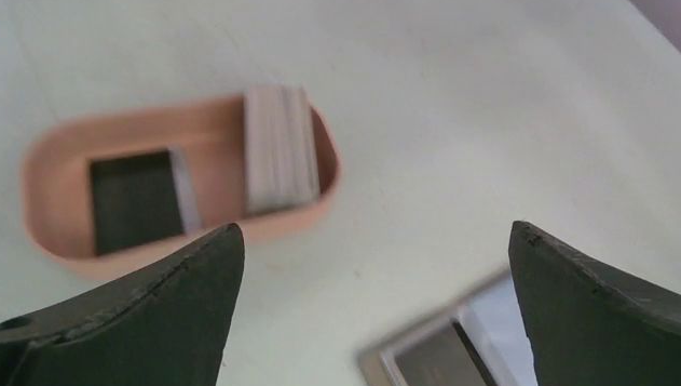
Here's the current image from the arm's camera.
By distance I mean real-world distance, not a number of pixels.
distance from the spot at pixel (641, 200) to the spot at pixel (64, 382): 48 centimetres
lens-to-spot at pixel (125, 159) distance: 34 centimetres
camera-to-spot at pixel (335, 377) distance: 30 centimetres
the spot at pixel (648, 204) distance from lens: 42 centimetres
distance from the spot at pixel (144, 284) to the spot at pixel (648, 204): 46 centimetres
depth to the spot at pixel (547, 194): 40 centimetres
